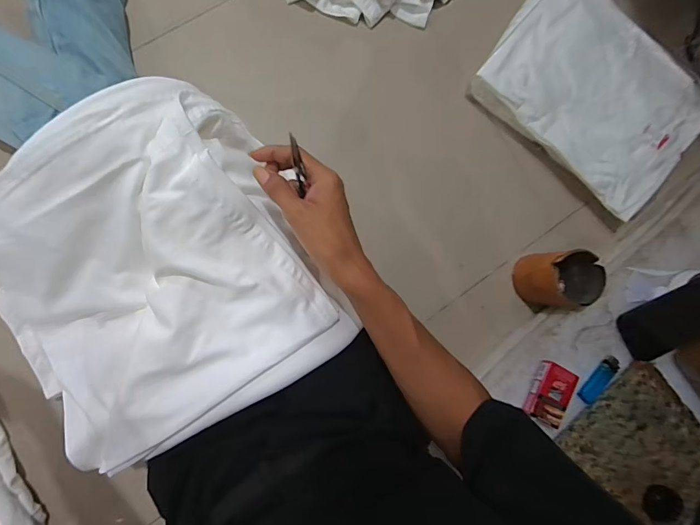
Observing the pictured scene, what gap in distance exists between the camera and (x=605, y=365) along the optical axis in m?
0.651

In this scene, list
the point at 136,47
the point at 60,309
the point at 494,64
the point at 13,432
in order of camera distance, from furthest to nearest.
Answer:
the point at 494,64 → the point at 136,47 → the point at 13,432 → the point at 60,309

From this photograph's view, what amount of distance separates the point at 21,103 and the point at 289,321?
1.258 feet

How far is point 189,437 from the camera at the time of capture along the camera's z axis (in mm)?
380

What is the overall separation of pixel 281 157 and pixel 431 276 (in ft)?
1.218

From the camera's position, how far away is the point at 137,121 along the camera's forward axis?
34.1 cm

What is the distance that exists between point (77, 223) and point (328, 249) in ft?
0.824

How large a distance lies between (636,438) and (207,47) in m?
0.867

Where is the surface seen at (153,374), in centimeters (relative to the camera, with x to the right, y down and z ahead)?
(-19.4, 11.0, 36.7)

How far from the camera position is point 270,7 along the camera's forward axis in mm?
617

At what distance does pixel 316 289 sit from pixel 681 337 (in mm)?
620

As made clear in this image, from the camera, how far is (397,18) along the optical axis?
0.666 meters

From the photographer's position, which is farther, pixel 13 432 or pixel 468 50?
pixel 468 50

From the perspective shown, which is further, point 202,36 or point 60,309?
point 202,36

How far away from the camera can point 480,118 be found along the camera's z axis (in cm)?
68.2

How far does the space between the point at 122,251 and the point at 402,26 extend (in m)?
0.573

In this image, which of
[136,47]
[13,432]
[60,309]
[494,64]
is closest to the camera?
[60,309]

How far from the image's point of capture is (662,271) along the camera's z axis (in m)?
0.680

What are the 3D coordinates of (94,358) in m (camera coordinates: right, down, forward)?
(-0.271, 0.102, 0.387)

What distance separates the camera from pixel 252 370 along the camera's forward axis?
389mm

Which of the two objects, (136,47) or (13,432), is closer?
(13,432)

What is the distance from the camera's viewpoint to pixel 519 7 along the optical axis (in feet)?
2.365

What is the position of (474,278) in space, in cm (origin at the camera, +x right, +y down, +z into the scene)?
(20.1, 2.7, 67.7)
